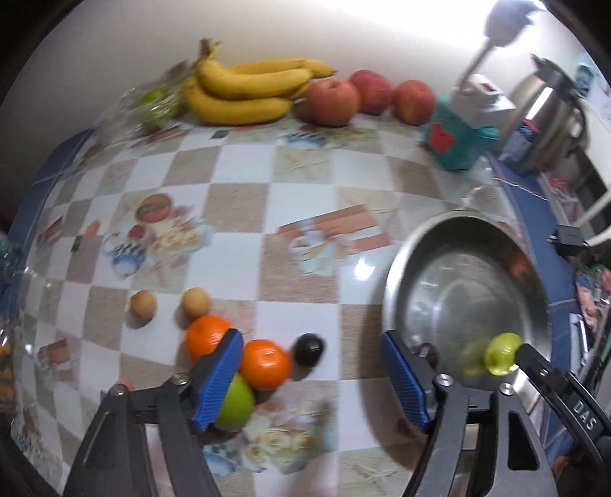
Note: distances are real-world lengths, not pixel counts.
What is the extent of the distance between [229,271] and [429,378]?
0.169m

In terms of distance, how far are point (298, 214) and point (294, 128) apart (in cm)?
14.2

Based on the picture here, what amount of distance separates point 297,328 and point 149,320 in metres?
0.134

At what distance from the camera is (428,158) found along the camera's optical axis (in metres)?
0.270

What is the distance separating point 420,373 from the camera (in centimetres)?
8.1

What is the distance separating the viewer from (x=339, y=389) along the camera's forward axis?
164 mm

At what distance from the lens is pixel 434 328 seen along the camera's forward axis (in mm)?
185

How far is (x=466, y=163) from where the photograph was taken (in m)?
0.253

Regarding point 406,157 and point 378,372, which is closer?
point 378,372

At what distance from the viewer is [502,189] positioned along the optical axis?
0.271 metres

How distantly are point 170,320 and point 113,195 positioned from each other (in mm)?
202

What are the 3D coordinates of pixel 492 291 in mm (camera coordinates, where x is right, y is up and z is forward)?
(204, -24, 203)

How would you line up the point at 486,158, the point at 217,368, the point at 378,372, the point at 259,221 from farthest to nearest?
the point at 486,158
the point at 259,221
the point at 378,372
the point at 217,368

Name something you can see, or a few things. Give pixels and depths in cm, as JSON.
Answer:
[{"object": "teal box", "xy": [454, 141], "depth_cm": 22.6}, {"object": "green fruit", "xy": [235, 405], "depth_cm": 11.8}, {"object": "dark round fruit", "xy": [309, 348], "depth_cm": 15.4}]

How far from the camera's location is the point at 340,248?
8.15 inches

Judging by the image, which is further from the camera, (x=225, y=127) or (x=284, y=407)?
(x=225, y=127)

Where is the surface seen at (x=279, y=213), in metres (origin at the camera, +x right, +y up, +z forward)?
(-0.028, 0.053, 0.217)

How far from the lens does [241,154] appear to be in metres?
0.243
